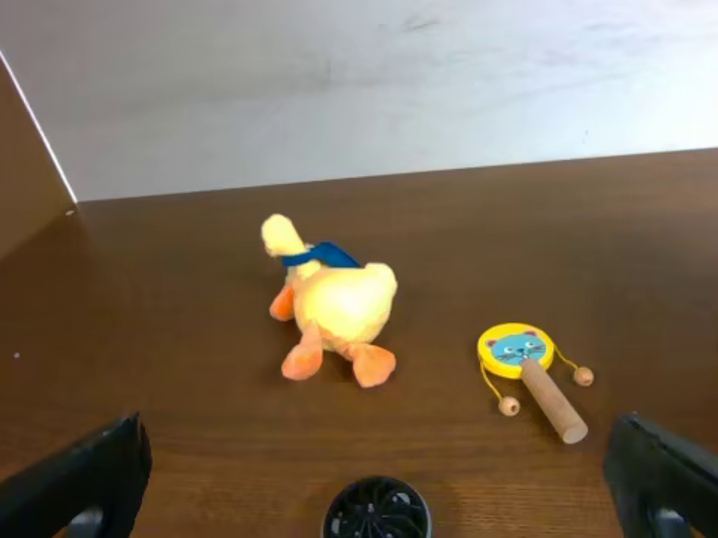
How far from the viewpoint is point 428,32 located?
1.748ft

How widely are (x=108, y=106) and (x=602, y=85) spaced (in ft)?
2.001

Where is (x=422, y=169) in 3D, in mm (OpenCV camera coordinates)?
(82, -127, 620)

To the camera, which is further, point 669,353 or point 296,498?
point 669,353

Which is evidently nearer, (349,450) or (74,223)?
(349,450)

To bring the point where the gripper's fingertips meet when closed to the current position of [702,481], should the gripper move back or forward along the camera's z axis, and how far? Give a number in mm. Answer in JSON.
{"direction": "back", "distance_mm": 29}

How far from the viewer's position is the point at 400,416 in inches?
12.08

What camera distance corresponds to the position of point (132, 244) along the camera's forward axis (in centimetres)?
58.3

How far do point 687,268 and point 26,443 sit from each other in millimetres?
512

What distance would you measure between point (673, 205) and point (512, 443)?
32.8cm

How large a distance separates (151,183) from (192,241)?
192 millimetres

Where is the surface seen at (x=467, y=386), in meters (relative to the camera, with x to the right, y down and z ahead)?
(0.072, 0.078, 0.318)

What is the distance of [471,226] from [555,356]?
19.4cm

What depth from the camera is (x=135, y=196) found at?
71.0 cm

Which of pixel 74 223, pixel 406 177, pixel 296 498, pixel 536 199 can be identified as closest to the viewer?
pixel 296 498

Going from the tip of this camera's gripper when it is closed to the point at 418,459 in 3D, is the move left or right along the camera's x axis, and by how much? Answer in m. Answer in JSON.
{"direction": "right", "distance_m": 0.031}

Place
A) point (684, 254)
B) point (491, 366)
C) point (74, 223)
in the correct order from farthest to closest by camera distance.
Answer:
point (74, 223), point (684, 254), point (491, 366)

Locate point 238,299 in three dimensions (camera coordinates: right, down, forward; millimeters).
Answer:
(-110, 28, 449)

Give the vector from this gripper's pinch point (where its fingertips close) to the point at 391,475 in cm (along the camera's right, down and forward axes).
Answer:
(1.5, 8.4, 17.9)

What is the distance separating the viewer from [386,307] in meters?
0.353

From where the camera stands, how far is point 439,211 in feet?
1.720

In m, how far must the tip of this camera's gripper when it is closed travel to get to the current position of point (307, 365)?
0.218

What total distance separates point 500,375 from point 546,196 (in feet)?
0.885

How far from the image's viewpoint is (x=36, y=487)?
6.8 centimetres

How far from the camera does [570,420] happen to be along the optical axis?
0.873 feet

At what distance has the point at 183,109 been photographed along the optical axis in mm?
629

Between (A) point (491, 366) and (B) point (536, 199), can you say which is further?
(B) point (536, 199)
